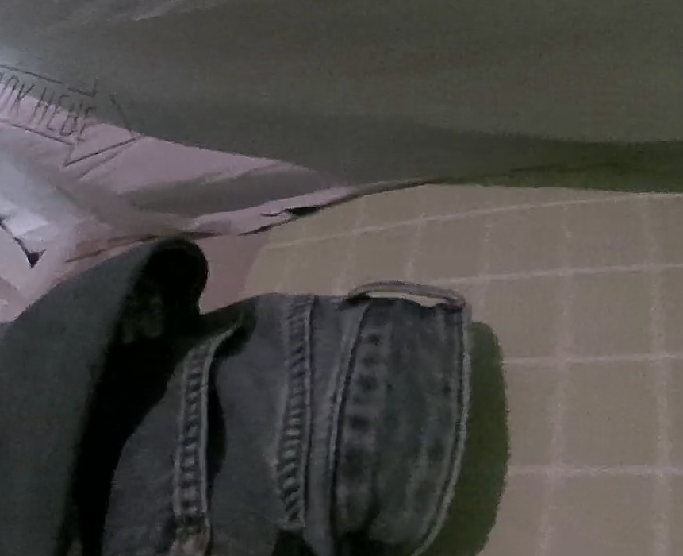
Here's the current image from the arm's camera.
Operator: How much more depth does the surface at [74, 296] have than the surface at [635, 25]?
(a) 1.9 centimeters (b) 3.3 centimeters
Robot: (b)
Operator: Assess if the surface at [109, 303] is at a larger distance from the camera than the surface at [119, 39].
(a) Yes (b) No
Robot: (b)
Operator: which is nearer, the surface at [347, 71] or the surface at [28, 265]
(a) the surface at [347, 71] (b) the surface at [28, 265]
Robot: (a)
Operator: At what distance from the camera does the surface at [477, 56] appear?
(a) 21.2 centimeters (b) 54.7 centimeters (c) 13.2 centimeters (d) 34.1 centimeters
Robot: (a)
Operator: How far are the surface at [109, 303] and the surface at [477, 56] from each other?
(a) 7.8 centimeters (b) 16.3 centimeters (c) 11.3 centimeters (d) 23.6 centimeters
Robot: (b)
